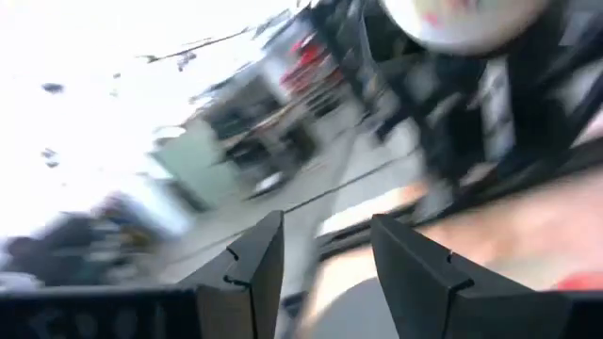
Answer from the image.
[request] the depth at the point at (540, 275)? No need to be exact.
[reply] about 40 cm
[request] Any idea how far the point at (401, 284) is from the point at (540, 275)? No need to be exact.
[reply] about 44 cm
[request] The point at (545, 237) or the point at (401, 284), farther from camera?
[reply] the point at (545, 237)
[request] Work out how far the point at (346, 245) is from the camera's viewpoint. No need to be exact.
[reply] about 75 cm
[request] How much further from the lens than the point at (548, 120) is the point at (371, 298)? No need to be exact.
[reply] about 39 cm
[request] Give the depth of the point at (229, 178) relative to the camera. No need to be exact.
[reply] about 441 cm
